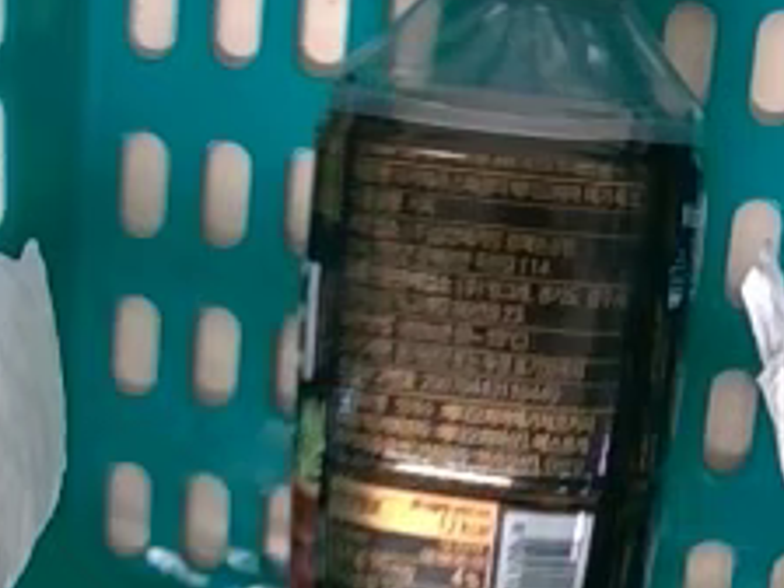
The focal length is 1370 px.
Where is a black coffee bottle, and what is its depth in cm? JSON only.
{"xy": [488, 372], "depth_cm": 21.1}
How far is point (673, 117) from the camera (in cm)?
21.4
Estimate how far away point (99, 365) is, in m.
0.29
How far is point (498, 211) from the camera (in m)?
0.21
